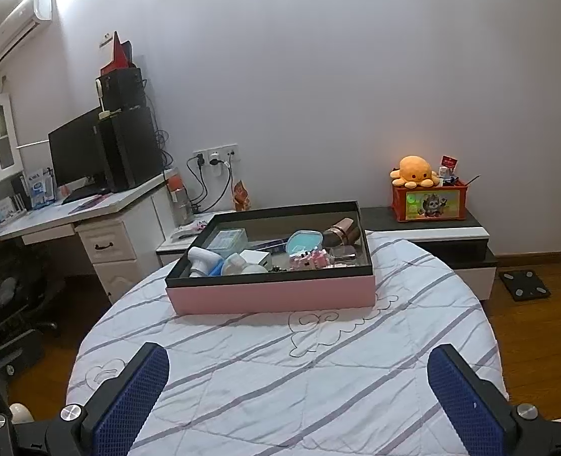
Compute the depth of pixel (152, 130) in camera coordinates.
Looks like 1.459 m.

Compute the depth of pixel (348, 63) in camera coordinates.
Looks like 1.271 m.

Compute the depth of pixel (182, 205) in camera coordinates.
Looks like 1.559 m.

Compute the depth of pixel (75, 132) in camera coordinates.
Looks like 1.445 m.

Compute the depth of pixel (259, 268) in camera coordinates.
Looks like 0.432 m.

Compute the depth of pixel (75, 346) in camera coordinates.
Looks like 1.462 m.

